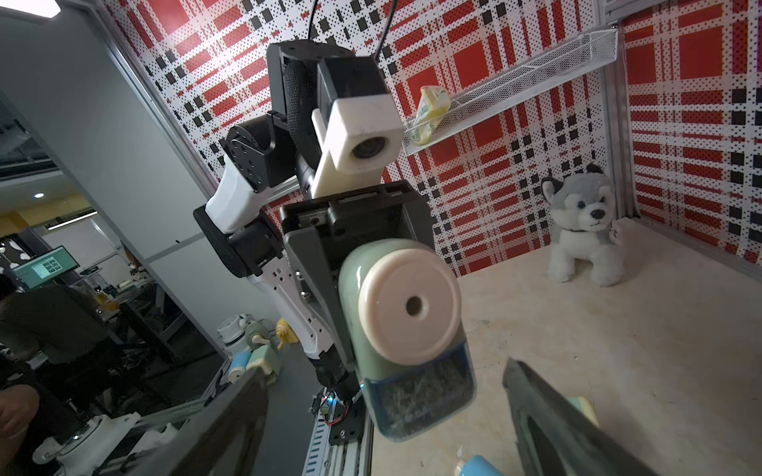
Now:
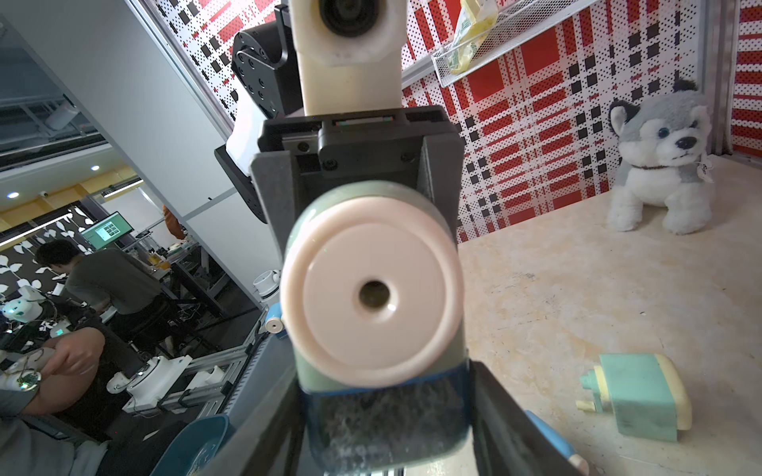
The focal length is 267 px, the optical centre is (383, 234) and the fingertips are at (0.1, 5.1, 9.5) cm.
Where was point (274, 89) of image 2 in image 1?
[262, 168]
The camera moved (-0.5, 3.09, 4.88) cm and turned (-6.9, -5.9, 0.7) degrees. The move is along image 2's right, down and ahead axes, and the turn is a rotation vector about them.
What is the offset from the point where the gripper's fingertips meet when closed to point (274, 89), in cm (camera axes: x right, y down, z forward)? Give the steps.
Match in image 1: (262, 168)
Lens distortion: small, but non-square pixels can throw off triangulation
Estimated depth: about 21.7 cm
Right of the camera: about -8.9 cm
Down from the camera: about -11.0 cm
Offset = (right, down, depth) - fingertips = (-8.9, -11.0, 21.7) - (0.1, 5.1, 9.5) = (-9.0, -16.1, 12.2) cm
Is that point where the fingertips would close? no
